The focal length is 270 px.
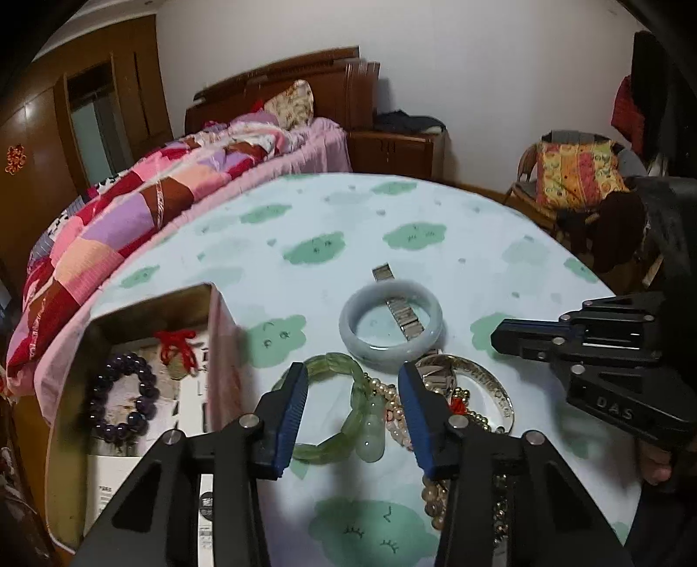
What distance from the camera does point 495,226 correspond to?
26.8 cm

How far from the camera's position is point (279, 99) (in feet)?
4.44

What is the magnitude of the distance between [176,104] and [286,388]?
3.61m

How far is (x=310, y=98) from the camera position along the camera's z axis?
52.70 inches

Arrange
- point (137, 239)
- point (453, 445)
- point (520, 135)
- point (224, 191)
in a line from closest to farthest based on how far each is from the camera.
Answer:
point (453, 445) → point (137, 239) → point (224, 191) → point (520, 135)

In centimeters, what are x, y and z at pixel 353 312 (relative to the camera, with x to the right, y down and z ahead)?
(0.2, 0.9, 19.6)

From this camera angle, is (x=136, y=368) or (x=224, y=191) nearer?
(x=136, y=368)

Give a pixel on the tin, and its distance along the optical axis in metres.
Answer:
(218, 332), 0.151 metres

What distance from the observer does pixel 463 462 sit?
0.187 feet

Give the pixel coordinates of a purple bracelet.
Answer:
(120, 397)

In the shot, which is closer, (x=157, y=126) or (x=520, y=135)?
(x=520, y=135)

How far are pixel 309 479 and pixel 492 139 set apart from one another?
1882 mm

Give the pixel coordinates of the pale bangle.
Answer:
(391, 325)

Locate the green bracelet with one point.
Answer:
(338, 408)

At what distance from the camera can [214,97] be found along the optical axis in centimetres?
167.3

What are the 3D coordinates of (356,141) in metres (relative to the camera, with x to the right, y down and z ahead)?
(0.032, -0.931, 1.374)

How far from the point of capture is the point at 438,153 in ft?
4.39

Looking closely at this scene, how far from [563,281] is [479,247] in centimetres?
9.6

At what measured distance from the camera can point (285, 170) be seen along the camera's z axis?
3.489 ft

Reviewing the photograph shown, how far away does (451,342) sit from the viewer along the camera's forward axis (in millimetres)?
178

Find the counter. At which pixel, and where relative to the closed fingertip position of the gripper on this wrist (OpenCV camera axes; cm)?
(436, 244), offset (8.5, -9.1, 12.6)

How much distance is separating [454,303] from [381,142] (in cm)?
143.4
